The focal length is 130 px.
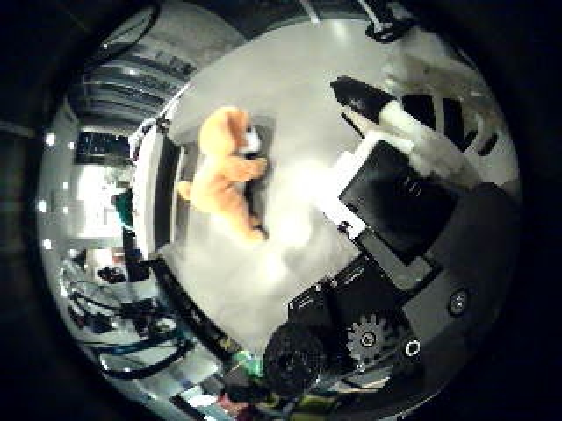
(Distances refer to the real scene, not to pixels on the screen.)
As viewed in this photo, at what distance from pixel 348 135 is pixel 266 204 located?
0.496 ft

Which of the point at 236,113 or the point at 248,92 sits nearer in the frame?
the point at 236,113

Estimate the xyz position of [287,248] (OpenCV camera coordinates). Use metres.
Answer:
(0.012, 0.059, 0.184)

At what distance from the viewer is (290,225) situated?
182mm

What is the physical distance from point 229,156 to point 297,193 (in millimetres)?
102

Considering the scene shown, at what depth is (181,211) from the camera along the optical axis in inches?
13.73

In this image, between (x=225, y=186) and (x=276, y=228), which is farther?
(x=276, y=228)

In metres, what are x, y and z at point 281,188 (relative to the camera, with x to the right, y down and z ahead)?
(0.004, -0.028, 0.189)

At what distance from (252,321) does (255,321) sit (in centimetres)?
1.1

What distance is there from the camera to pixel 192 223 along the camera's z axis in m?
0.315

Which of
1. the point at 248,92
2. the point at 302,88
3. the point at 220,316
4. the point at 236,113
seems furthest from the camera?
the point at 220,316

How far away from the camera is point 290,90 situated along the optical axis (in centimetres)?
17.9

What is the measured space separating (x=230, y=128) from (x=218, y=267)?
0.269m

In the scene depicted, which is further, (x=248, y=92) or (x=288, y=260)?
(x=248, y=92)

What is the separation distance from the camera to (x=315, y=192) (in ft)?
0.545

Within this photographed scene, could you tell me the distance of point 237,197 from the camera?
165mm

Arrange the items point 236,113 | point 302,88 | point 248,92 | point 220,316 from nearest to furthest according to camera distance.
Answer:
1. point 236,113
2. point 302,88
3. point 248,92
4. point 220,316

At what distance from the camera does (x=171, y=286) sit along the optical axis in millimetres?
441

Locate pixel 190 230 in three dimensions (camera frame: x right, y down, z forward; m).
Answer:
(-0.247, 0.065, 0.322)

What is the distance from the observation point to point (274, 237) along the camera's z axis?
194 millimetres

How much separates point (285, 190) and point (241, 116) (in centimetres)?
11.8

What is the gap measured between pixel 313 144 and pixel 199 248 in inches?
13.54

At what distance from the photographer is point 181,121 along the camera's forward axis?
1.319 feet
